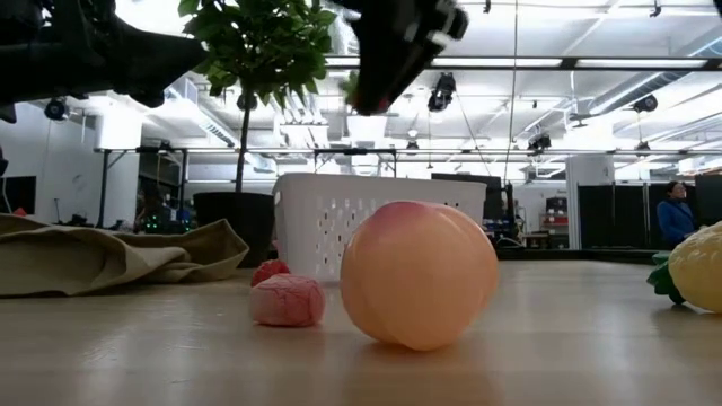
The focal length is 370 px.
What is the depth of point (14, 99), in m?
0.379
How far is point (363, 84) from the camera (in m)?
0.300
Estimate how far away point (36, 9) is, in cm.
39.1
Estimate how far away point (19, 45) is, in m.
0.362
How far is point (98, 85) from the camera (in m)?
0.389
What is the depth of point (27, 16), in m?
0.379
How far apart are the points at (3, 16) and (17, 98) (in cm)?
7.9
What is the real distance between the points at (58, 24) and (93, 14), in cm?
9.4
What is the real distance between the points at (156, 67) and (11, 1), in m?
0.151
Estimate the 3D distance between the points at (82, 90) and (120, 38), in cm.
8.1
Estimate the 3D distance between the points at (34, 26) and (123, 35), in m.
0.112
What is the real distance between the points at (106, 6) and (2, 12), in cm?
9.0
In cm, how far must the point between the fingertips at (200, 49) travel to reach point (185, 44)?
2.1
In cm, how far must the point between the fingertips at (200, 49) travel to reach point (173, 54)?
3.5
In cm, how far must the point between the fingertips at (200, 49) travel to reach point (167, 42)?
3.6
